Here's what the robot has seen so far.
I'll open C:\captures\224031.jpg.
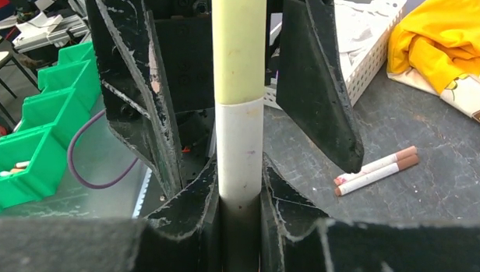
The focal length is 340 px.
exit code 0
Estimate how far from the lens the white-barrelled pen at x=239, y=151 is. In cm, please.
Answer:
8.8
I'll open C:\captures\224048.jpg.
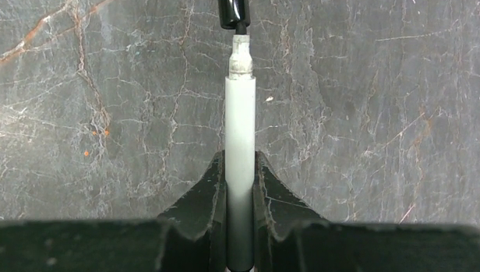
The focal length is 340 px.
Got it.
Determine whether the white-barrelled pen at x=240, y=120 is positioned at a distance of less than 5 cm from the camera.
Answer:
No
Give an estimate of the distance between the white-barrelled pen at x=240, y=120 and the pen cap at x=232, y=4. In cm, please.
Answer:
3.3
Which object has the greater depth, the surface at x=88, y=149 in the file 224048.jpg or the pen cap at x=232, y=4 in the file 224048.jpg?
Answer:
surface at x=88, y=149 in the file 224048.jpg
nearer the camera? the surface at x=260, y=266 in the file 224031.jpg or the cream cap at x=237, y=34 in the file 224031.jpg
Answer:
cream cap at x=237, y=34 in the file 224031.jpg
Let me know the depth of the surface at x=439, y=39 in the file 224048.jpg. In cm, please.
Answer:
30.4
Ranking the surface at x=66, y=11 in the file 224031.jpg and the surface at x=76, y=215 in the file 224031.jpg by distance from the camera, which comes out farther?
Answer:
surface at x=66, y=11 in the file 224031.jpg
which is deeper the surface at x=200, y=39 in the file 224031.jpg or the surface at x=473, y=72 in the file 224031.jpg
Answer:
surface at x=473, y=72 in the file 224031.jpg
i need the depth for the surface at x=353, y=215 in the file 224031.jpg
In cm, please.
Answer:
44.0
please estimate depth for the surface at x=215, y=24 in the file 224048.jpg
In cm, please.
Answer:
20.6
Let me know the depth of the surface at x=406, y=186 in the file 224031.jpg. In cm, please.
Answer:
44.3
